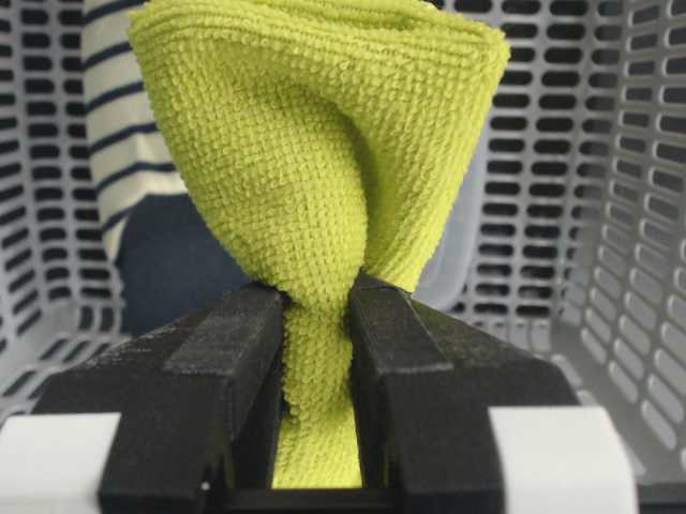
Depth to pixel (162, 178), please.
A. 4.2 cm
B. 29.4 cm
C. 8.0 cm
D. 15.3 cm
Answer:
B
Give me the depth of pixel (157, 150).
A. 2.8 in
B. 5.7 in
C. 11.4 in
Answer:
C
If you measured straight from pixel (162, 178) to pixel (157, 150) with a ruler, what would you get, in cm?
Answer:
1.2 cm.
